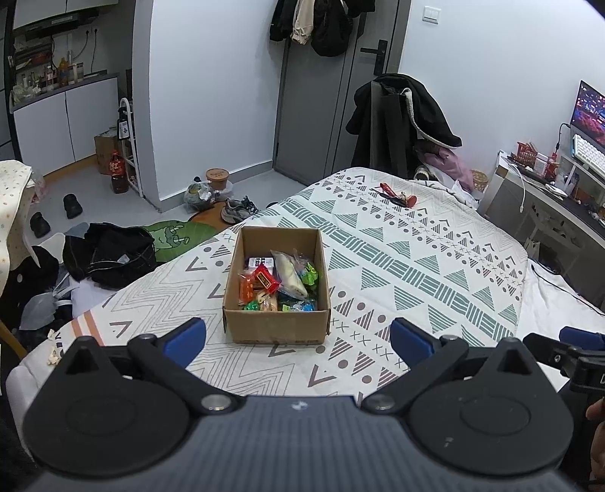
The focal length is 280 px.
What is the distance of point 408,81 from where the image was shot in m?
0.947

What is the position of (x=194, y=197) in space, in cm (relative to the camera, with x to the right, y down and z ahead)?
(-57.6, -30.3, 146.4)

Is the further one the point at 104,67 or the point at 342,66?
the point at 104,67

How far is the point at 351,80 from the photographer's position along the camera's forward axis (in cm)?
138.9

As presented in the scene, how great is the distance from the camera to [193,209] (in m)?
1.545

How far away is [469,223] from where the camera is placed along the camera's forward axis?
82.6 cm

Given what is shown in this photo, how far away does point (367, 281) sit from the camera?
0.588m

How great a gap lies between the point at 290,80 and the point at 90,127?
1.751 metres

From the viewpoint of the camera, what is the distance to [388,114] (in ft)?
3.161

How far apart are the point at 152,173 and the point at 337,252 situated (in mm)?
1239

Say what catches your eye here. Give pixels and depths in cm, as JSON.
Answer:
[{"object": "patterned bed", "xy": [416, 265], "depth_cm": 64.4}]

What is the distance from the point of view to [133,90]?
1.153 m

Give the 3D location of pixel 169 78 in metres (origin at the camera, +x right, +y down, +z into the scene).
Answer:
(-0.648, -0.873, 1.116)

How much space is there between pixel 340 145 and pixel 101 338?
1.614 metres

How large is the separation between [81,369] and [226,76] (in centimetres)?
169.7

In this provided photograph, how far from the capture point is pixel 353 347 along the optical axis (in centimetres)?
45.6

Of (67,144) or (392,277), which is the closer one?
(392,277)

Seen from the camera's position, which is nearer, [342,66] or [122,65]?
[342,66]
